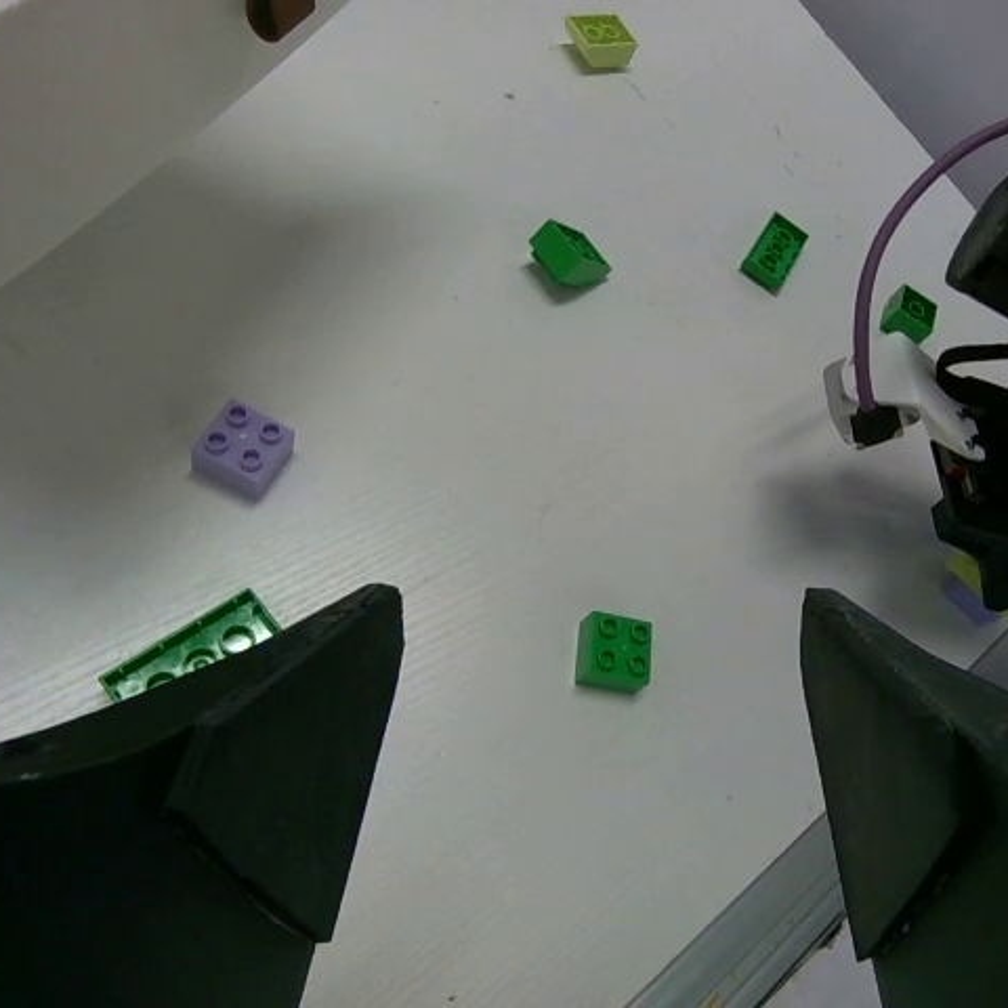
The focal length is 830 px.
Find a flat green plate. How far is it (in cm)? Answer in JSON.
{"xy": [190, 645], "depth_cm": 33.0}
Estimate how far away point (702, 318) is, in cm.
54.0
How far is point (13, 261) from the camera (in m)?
0.223
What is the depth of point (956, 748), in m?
0.078
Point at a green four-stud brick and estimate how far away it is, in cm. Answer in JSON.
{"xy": [618, 649], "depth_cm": 39.4}
